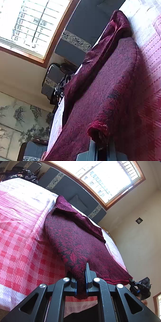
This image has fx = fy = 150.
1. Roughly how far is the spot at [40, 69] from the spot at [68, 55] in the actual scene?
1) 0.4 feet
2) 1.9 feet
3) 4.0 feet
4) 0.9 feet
2
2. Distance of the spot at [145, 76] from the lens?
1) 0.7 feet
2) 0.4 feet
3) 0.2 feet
1
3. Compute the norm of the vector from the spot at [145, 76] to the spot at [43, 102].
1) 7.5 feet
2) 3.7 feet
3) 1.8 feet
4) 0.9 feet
1
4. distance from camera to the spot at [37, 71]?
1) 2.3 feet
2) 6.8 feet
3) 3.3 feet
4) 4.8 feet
2
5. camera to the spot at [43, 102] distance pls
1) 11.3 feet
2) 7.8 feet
2
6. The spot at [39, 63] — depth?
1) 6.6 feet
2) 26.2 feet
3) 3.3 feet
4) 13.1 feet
1
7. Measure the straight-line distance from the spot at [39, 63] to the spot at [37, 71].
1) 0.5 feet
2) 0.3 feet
1
